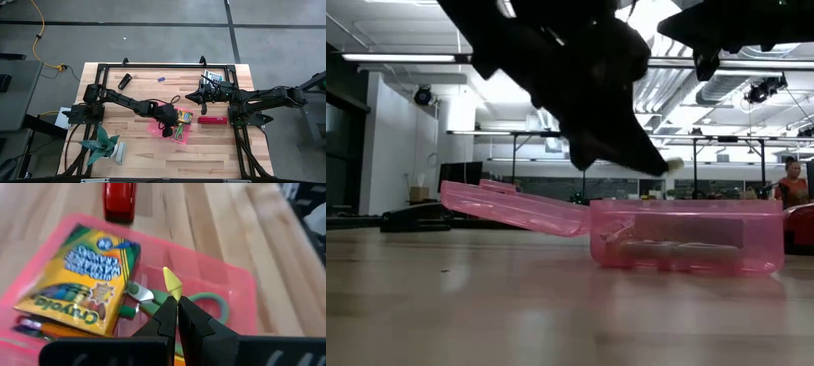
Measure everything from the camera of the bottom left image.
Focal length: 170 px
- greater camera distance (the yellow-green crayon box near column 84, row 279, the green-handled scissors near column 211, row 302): green-handled scissors
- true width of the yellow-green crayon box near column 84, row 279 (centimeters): 7.9
